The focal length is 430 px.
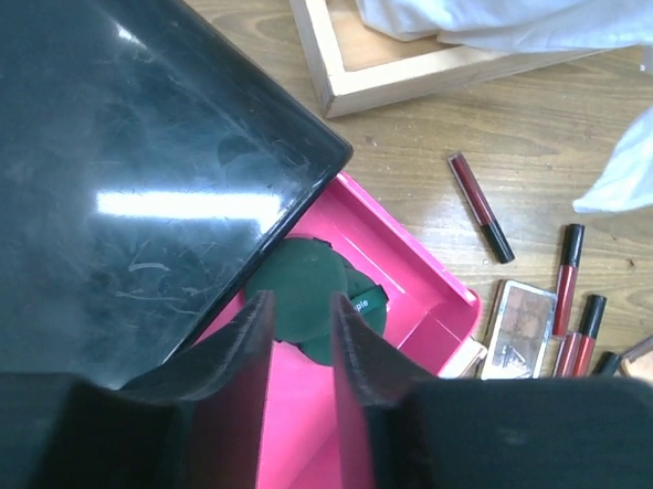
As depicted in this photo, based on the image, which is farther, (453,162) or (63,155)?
(453,162)

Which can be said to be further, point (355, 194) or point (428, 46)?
point (428, 46)

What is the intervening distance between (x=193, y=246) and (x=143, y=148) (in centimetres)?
4.3

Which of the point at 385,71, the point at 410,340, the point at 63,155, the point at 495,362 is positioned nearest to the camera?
the point at 63,155

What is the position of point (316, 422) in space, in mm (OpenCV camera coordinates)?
(-5, 97, 235)

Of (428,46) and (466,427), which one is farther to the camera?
(428,46)

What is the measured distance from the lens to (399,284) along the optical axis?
23.7 cm

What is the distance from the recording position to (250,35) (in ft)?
1.186

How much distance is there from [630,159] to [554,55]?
0.192m

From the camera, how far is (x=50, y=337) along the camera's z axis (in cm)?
15.9

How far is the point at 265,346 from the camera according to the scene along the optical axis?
13.3 cm

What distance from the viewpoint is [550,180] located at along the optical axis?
39.3 centimetres

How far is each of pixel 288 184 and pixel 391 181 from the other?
0.699 ft

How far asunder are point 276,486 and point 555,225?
32.0cm

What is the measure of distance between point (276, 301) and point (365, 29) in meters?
0.271

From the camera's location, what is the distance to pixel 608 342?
393mm

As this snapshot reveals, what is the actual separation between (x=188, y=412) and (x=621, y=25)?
0.287 m

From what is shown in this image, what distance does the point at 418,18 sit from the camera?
0.315m

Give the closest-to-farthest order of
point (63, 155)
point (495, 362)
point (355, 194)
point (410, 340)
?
point (63, 155), point (355, 194), point (410, 340), point (495, 362)

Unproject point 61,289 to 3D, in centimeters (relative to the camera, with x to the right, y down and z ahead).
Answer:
(-10.0, 1.7, 16.0)

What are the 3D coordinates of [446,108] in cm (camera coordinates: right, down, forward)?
(10.6, -12.0, 38.3)

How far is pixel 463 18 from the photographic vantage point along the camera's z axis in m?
0.289

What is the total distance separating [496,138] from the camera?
38.8 centimetres
